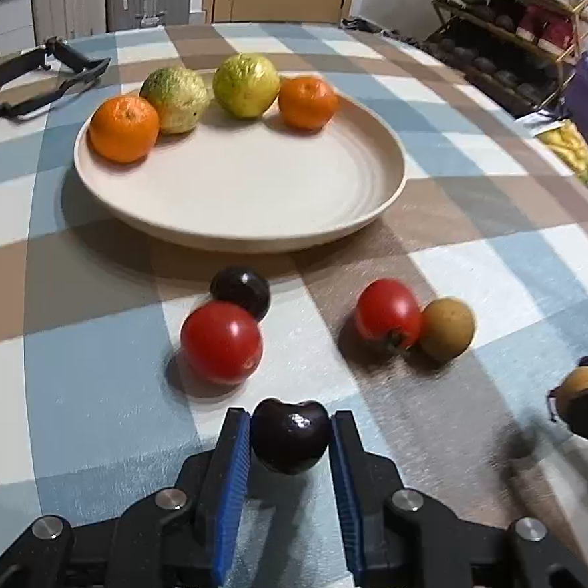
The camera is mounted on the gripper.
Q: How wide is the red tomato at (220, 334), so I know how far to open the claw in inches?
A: 1
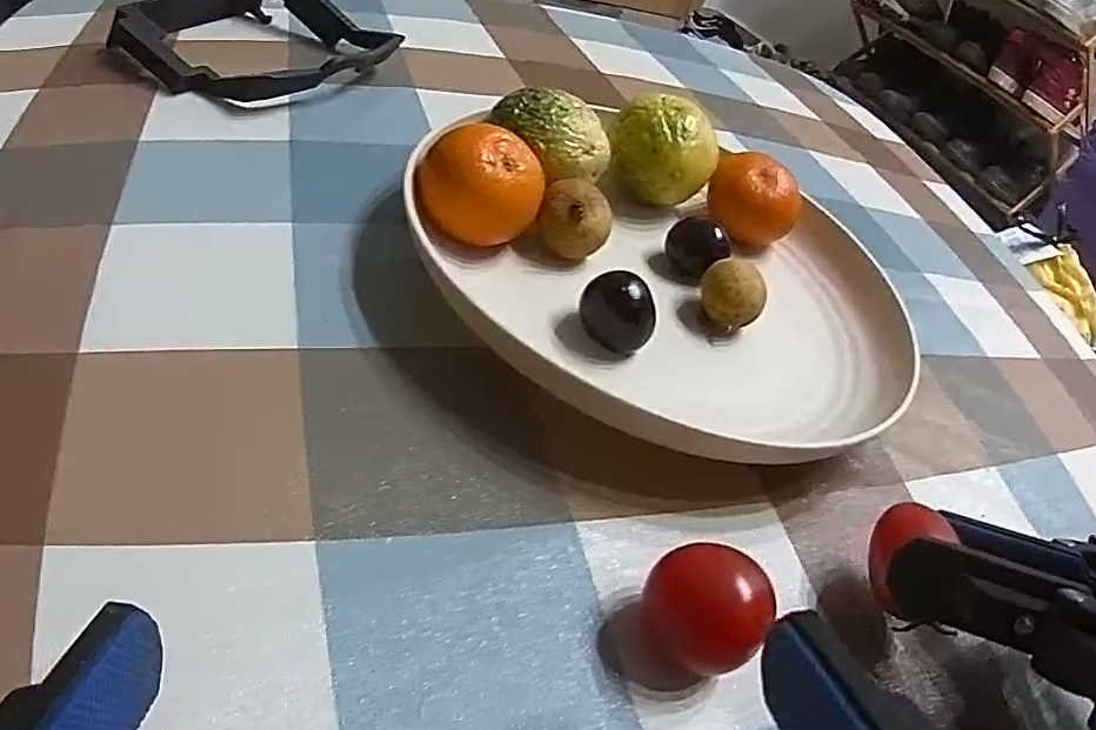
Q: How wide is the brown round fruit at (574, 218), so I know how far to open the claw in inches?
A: 1
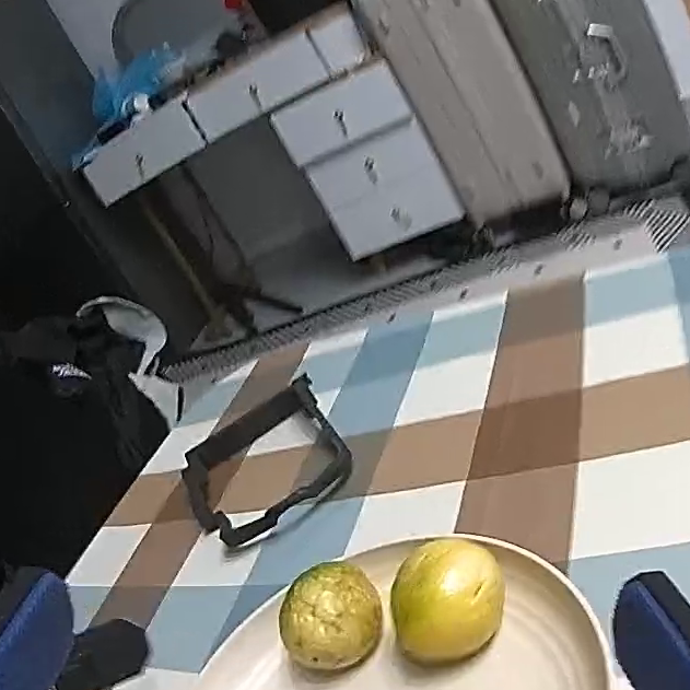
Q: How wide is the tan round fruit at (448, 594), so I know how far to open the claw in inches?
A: 2
